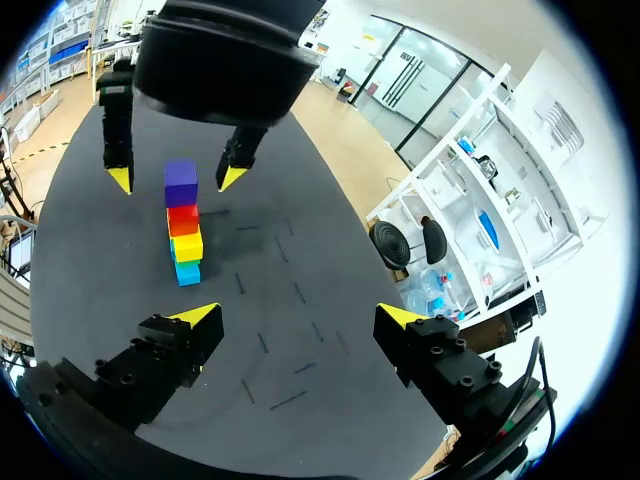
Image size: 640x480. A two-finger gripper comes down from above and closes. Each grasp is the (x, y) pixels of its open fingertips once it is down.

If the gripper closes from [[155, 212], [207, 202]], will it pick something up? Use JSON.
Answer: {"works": true}

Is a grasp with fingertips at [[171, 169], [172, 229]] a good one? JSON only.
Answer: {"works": true}

